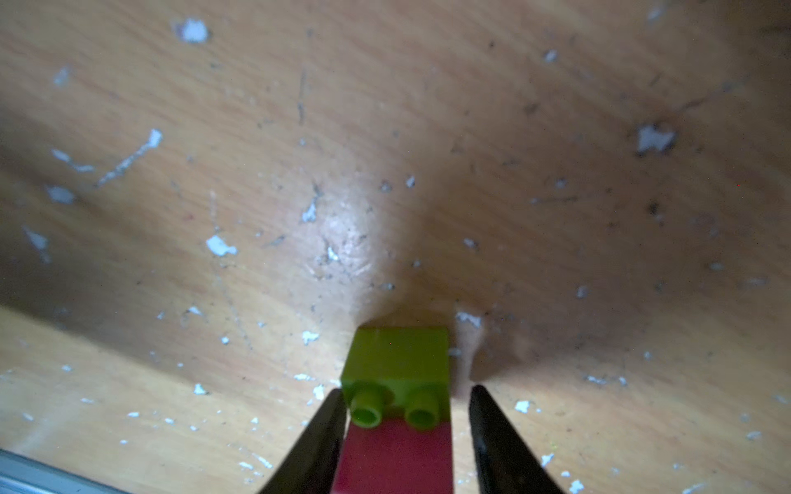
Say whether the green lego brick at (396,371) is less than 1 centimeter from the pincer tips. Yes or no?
no
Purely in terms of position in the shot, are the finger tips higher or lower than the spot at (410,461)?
In the shot, the finger tips appear higher than the spot at (410,461).
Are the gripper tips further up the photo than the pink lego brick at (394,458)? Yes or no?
Yes.
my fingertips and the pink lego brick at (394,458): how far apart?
The fingertips are 0.9 inches from the pink lego brick at (394,458).
